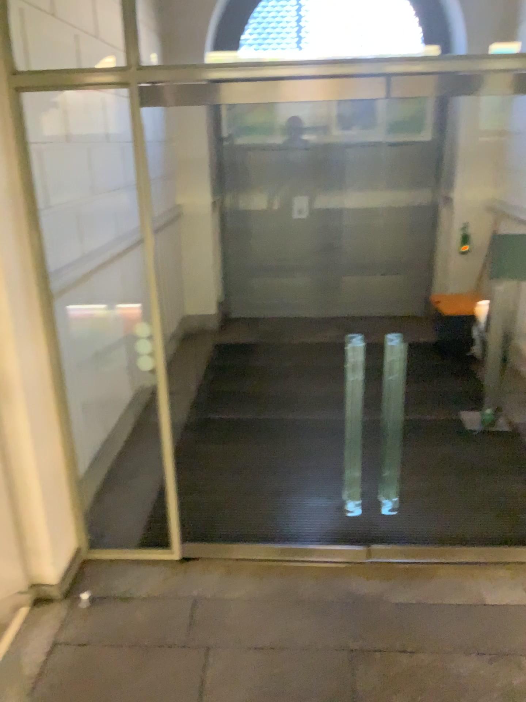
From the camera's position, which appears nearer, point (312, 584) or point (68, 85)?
point (68, 85)

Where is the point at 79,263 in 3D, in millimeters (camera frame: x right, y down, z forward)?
(-1317, -577, 4246)

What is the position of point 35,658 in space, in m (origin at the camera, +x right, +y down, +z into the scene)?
(-0.75, 1.04, 1.94)

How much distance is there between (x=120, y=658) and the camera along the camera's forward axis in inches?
124

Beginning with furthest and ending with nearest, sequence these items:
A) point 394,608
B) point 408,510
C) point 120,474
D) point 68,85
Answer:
point 120,474 > point 408,510 > point 394,608 > point 68,85

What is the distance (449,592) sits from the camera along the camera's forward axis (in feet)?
11.7

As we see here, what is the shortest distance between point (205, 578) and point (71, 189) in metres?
2.74

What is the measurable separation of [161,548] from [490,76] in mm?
3394

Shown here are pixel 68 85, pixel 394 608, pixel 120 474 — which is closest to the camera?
pixel 68 85

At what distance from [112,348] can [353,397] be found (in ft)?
7.48

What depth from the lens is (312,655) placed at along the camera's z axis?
3154 millimetres

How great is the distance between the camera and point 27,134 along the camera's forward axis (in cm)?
344

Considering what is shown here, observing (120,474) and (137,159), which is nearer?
(137,159)

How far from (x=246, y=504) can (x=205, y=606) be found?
104 cm

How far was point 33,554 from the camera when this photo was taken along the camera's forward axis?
11.5 ft

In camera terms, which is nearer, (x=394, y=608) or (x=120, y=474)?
(x=394, y=608)

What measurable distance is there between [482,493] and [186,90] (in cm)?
353

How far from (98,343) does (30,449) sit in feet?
4.79

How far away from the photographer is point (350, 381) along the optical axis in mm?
3471

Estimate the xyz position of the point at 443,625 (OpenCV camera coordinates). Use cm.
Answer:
(103, 159, 332)

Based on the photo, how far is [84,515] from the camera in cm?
429

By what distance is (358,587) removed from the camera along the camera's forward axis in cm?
362

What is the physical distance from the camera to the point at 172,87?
2.97 m
